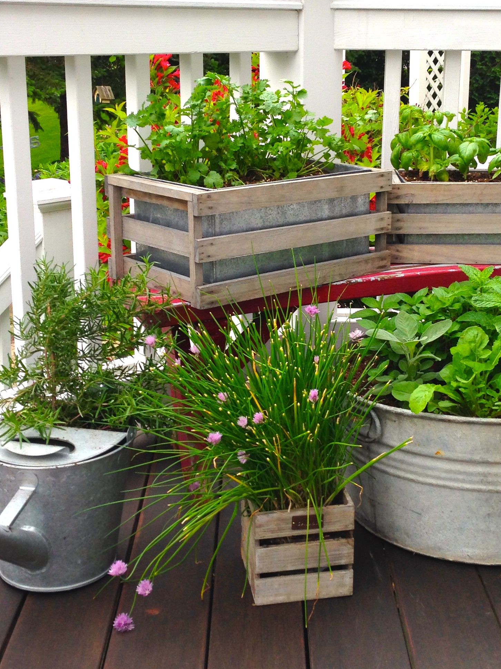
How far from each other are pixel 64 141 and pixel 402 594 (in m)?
8.76

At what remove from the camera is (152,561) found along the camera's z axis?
1746 mm

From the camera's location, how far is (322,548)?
61.5 inches

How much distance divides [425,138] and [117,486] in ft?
3.40

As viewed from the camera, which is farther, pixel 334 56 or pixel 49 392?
pixel 334 56

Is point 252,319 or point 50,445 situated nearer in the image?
point 50,445

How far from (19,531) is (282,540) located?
0.44 m

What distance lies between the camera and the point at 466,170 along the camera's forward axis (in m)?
2.03

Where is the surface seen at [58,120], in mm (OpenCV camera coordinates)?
(-2413, -2688, 11418)

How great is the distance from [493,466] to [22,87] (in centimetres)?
112

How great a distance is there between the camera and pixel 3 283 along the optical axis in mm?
1997

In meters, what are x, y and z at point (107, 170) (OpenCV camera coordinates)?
(-0.47, -0.54, 2.98)

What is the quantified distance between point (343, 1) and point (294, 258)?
72 centimetres

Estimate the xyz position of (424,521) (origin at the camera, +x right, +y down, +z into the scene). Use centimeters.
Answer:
(31, 34, 165)

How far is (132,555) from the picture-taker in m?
1.75

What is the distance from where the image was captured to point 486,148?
1987 mm

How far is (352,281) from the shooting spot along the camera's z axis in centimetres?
191

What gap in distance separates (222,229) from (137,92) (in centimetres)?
47

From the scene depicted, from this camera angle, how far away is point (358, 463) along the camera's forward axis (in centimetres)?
171

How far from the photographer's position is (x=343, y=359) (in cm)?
162

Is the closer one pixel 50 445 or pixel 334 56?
pixel 50 445
